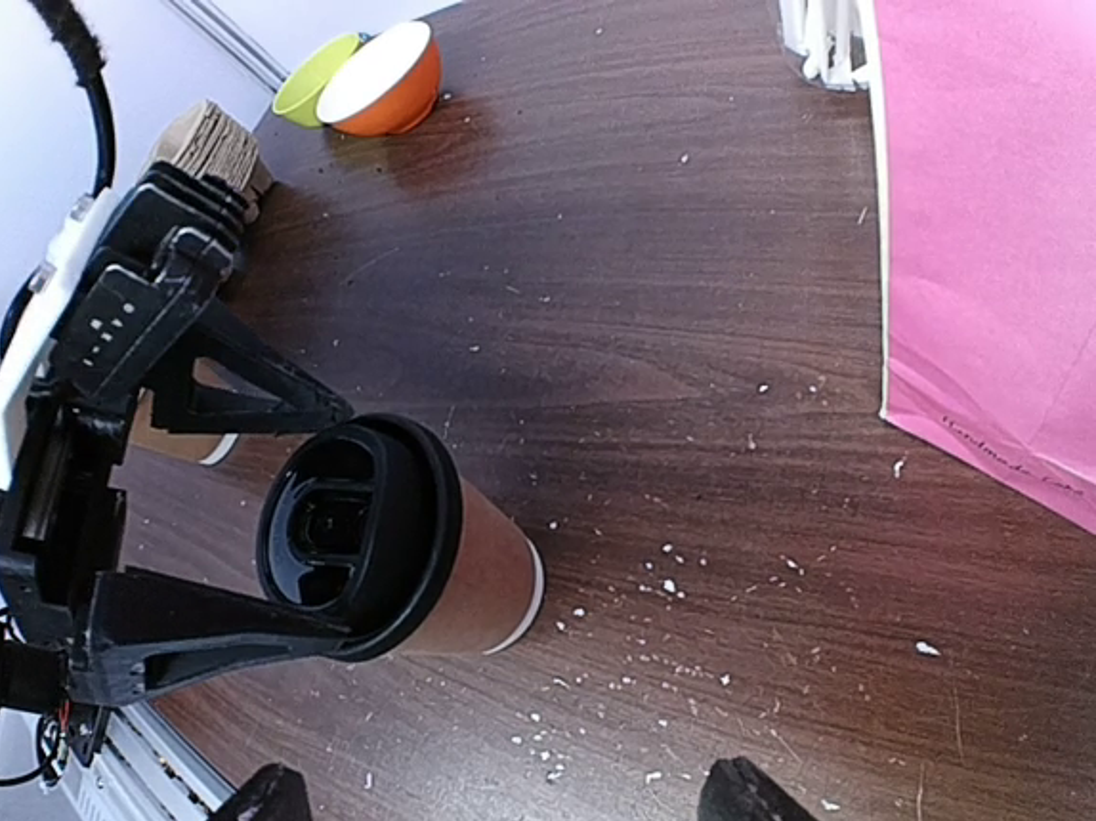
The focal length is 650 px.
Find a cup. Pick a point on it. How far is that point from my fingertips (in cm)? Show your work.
Where the fingertips would meet: at (504, 802), depth ≈ 9.2 cm
Cup: at (377, 543), depth ≈ 19.3 cm
Ahead = object depth - fingertip depth = 19.3 - 9.2 = 10.1 cm
Right of the fingertips ≈ -3.7 cm
Down from the fingertips ≈ -2.8 cm
Distance = √(ahead² + right² + down²) = √(10.1² + (-3.7)² + (-2.8)²) = 11.1 cm
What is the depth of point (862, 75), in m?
0.267
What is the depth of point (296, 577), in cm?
20.8
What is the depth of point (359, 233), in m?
0.464
